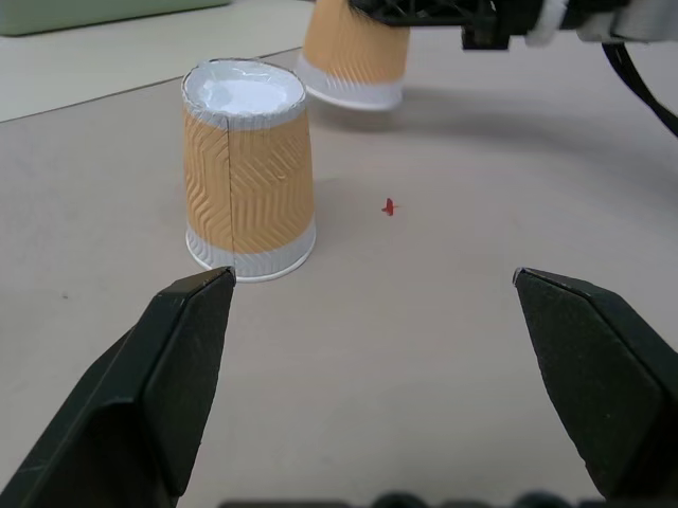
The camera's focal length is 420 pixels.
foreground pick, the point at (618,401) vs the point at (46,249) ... the point at (618,401)
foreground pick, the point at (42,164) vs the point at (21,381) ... the point at (21,381)
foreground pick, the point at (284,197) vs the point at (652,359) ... the point at (652,359)
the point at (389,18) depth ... 26 cm
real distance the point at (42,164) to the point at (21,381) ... 16 cm
